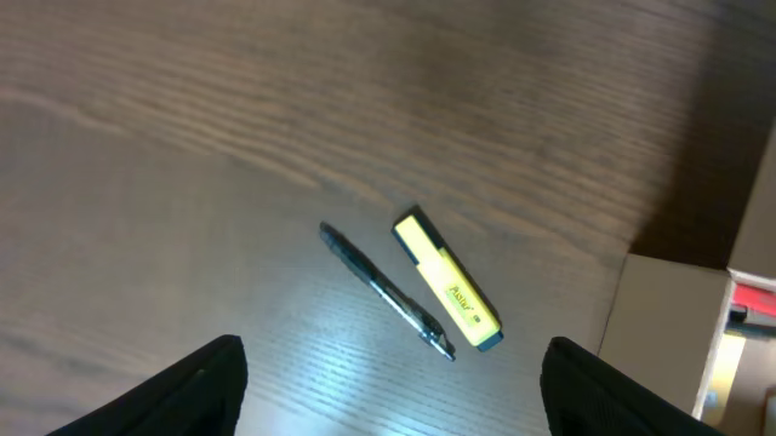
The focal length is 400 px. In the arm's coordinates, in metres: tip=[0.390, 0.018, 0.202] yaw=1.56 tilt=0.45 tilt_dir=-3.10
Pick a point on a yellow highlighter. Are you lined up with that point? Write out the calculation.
Yellow highlighter: pixel (416, 234)
Spot straight below the gripper: (396, 259)
Error right in the image ≈ 0.014 m
Error up in the image ≈ 0.020 m
Image right, in the arm's axes = (cos(yaw), sin(yaw)) = (cos(1.56), sin(1.56)) = (0.011, 1.000)
Image up, in the arm's axes = (-sin(yaw), cos(yaw)) = (-1.000, 0.011)
Move = error right * image right + error up * image up = 0.014 * (0.011, 1.000) + 0.020 * (-1.000, 0.011) = (-0.020, 0.014) m
Target = tip + move = (0.390, 0.018) + (-0.020, 0.014) = (0.370, 0.032) m
Distance to move = sqrt((-0.020)^2 + 0.014^2) = 0.024 m
Lined up (within 0.02 m)? 0.024 >= 0.02, so no
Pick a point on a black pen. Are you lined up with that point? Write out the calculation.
Black pen: pixel (343, 248)
Spot straight below the gripper: (396, 259)
Error right in the image ≈ -0.041 m
Error up in the image ≈ 0.008 m
Image right, in the arm's axes = (cos(yaw), sin(yaw)) = (cos(1.56), sin(1.56)) = (0.011, 1.000)
Image up, in the arm's axes = (-sin(yaw), cos(yaw)) = (-1.000, 0.011)
Move = error right * image right + error up * image up = -0.041 * (0.011, 1.000) + 0.008 * (-1.000, 0.011) = (-0.008, -0.041) m
Target = tip + move = (0.390, 0.018) + (-0.008, -0.041) = (0.382, -0.023) m
Distance to move = sqrt((-0.008)^2 + (-0.041)^2) = 0.042 m
Lined up (within 0.02 m)? 0.042 >= 0.02, so no
